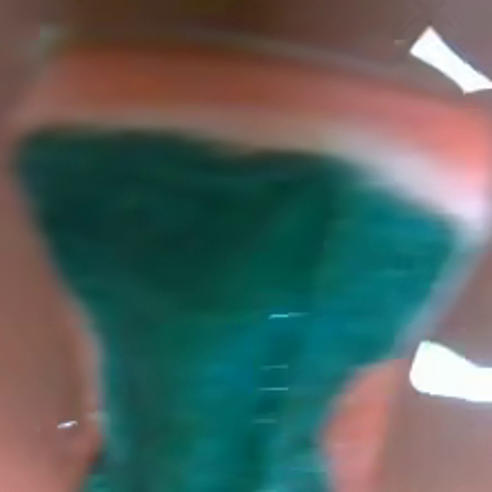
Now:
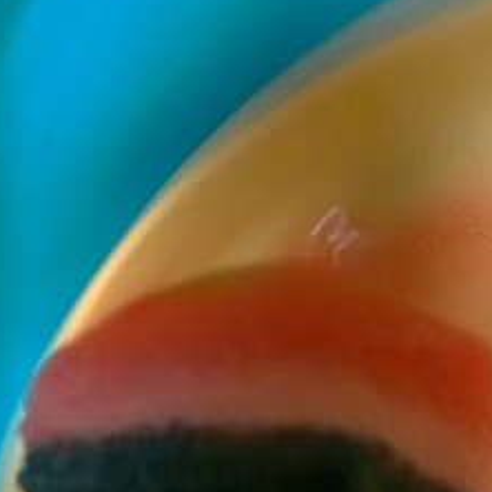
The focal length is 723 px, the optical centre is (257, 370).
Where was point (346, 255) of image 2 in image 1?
out of view
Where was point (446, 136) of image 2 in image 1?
out of view
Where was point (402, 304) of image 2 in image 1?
out of view
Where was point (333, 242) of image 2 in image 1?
out of view
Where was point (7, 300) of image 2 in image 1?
out of view
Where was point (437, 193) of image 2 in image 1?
out of view
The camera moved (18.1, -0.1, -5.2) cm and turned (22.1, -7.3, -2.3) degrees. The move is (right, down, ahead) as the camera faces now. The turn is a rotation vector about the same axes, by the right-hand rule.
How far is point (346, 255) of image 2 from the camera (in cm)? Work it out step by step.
In image 1: out of view, so can't triangulate
Estimated depth ≈ 9.3 cm
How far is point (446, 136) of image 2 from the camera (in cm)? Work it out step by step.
In image 1: out of view, so can't triangulate
Estimated depth ≈ 8.6 cm
